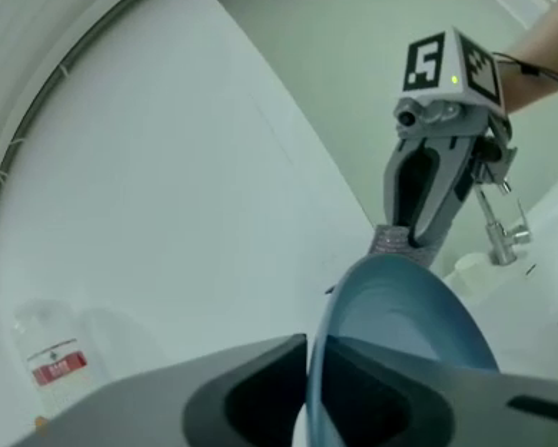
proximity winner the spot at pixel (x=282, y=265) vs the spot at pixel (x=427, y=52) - the spot at pixel (x=427, y=52)
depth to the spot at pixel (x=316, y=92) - 71.4 cm
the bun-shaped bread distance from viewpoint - not in view
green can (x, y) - not in view
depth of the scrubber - 16.5 cm
